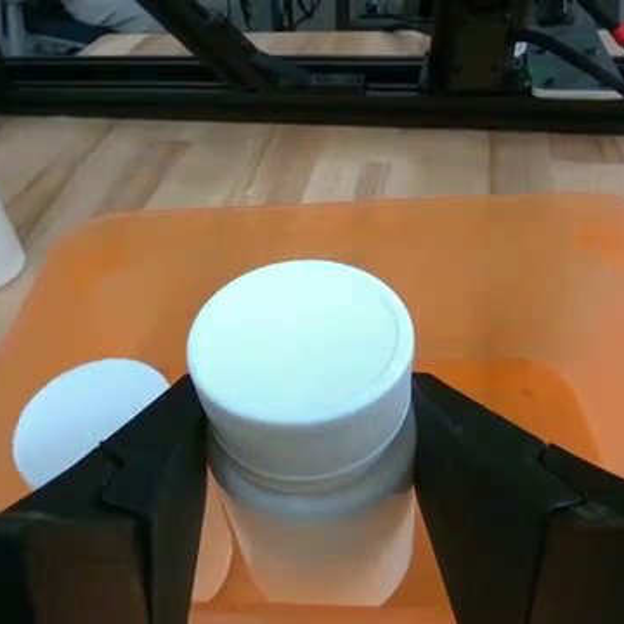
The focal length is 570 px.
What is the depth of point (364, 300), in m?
0.109
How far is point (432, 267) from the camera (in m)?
0.196
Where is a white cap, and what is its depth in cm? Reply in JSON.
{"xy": [300, 340], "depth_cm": 10.4}
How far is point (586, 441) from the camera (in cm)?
18.6
